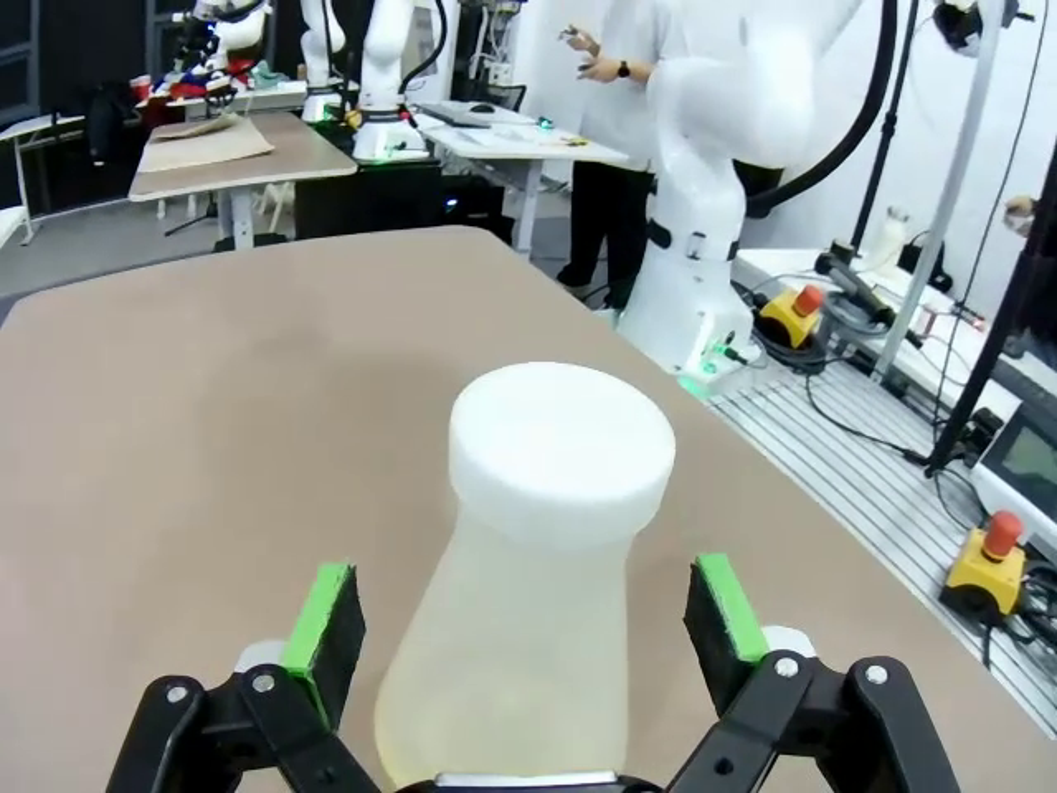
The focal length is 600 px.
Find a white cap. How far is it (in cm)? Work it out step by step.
Pixel: (564, 450)
Opposite edges: (451, 428), (666, 481)
Size in pixels = √((666 - 451)² + (481 - 428)²) = 221 px
Physical size ≈ 4.5 cm
Depth = focal length · physical size / size in pixels = 600 · 4.5 / 221 = 12.2 cm
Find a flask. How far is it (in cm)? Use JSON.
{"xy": [504, 681], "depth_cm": 14.3}
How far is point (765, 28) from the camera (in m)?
0.515
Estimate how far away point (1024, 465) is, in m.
0.602
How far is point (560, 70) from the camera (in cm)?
368.5
